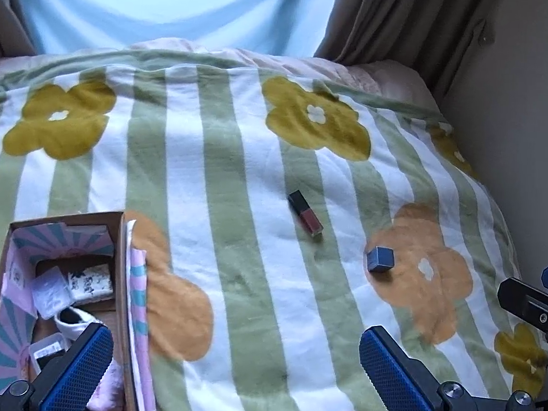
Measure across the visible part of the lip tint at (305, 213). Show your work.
Real size ≈ 8.4 cm
Endpoints: (292, 192), (318, 234)
Apparent size = √((318 − 292)² + (234 − 192)²) = 49 px
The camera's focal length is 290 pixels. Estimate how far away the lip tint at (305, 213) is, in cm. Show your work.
Distance = focal length × real size ÷ apparent size = 290 × 8.4 ÷ 49 = 49.7 cm
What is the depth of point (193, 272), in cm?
43.3
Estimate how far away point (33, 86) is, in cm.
53.1
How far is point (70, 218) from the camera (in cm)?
33.1
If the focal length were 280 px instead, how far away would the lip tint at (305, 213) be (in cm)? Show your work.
Distance = focal length × real size ÷ apparent size = 280 × 8.4 ÷ 49 = 48.0 cm
